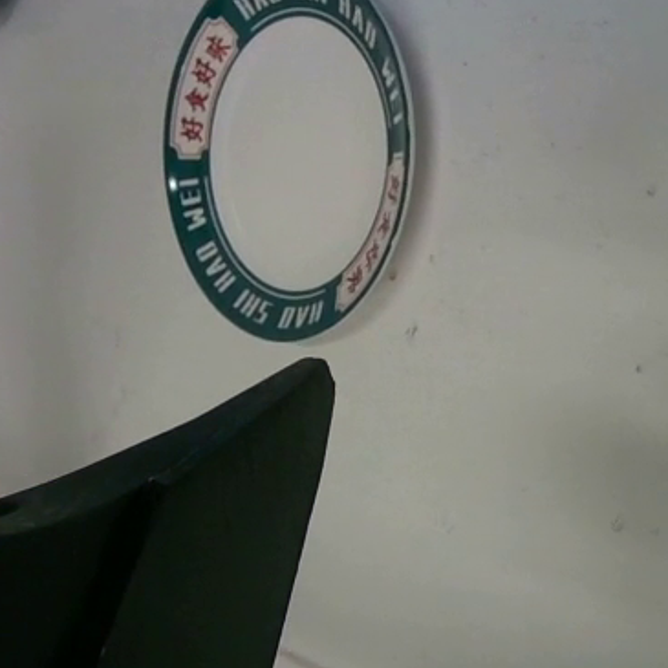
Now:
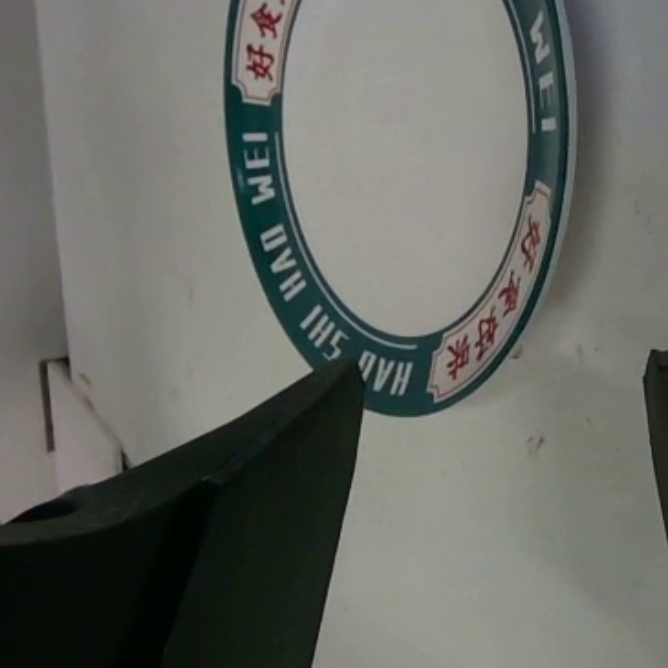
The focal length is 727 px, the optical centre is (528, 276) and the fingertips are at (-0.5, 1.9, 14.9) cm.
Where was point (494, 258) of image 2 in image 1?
[372, 211]
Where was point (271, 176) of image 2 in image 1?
[203, 208]
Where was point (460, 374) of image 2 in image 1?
[357, 288]
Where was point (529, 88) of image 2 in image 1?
[384, 103]
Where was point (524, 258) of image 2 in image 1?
[391, 201]
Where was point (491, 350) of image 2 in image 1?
[376, 262]
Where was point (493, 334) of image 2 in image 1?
[376, 253]
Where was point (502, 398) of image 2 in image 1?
[385, 306]
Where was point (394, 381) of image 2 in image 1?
[310, 316]
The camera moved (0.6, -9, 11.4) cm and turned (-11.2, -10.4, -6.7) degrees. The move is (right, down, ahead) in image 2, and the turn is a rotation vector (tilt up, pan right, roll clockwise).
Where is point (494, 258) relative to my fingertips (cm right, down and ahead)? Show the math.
Match in image 1: (372, 211)
Lens distortion: small
Corrected for the turn = (372, 211) rotated by (11.2, 10.4, 6.7) degrees = (520, 56)
Disparity in y = 56 - 258 = -202 px
Pixels from centre = 56 - 276 = -220 px
Depth = (focal length * move down - pixels from centre * move ahead) / disparity = (727 * (-9) - (-220) * 11.4) / (-202) = (-6543 - (-2508)) / (-202) = -4035 / (-202) = 20.0 cm
Right of the camera = (x - centre x) * depth / focal length = (494 - 528) * 20.0 / 727 = -0.9 cm
Down from the camera = (y - centre y) * depth / focal length = (258 - 276) * 20.0 / 727 = -0.5 cm
From the fingertips = (right, down, depth) - fingertips = (-0.9, -0.5, 20.0) - (-0.5, 1.9, 14.9) = (-0.4, -2.4, 5.1) cm
Between the fingers? no
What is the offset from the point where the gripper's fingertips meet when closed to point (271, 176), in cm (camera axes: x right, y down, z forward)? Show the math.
Match in image 1: (203, 208)
Lens distortion: small
Corrected for the turn = (203, 208) rotated by (11.2, 10.4, 6.7) degrees = (359, 39)
Disparity in y = 39 - 176 = -137 px
Pixels from centre = 39 - 276 = -237 px
Depth = (focal length * move down - pixels from centre * move ahead) / disparity = (727 * (-9) - (-237) * 11.4) / (-137) = (-6543 - (-2701.8)) / (-137) = -3841.2 / (-137) = 28.0 cm
Right of the camera = (x - centre x) * depth / focal length = (271 - 528) * 28.0 / 727 = -9.9 cm
Down from the camera = (y - centre y) * depth / focal length = (176 - 276) * 28.0 / 727 = -3.9 cm
From the fingertips = (right, down, depth) - fingertips = (-9.9, -3.9, 28.0) - (-0.5, 1.9, 14.9) = (-9.4, -5.8, 13.1) cm
Between the fingers? no
